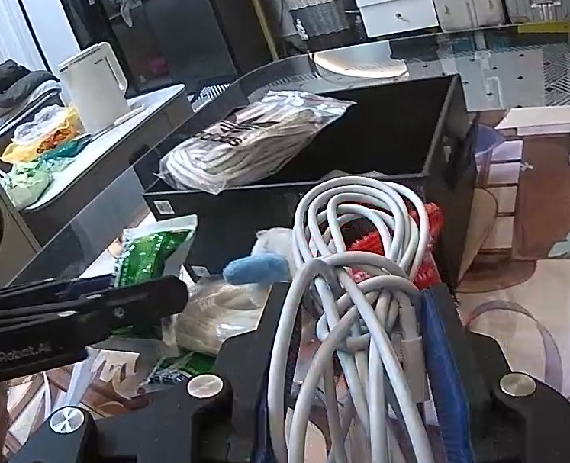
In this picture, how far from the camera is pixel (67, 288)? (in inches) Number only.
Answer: 9.6
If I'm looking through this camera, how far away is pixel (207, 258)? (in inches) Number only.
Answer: 11.3
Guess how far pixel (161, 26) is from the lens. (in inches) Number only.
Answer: 96.6
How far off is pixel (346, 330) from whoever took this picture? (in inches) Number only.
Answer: 4.2
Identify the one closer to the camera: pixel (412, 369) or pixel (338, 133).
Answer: pixel (412, 369)
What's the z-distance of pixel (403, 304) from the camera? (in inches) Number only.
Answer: 4.4
